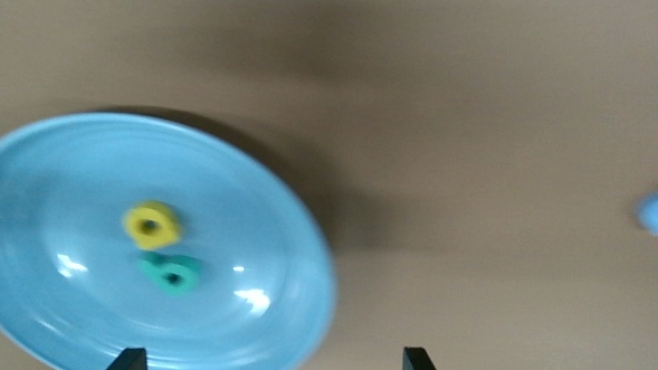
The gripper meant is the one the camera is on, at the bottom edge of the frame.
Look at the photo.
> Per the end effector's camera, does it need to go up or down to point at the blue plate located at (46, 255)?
up
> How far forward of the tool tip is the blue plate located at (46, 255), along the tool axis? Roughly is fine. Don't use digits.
eighty-three millimetres
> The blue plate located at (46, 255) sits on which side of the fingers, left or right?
left
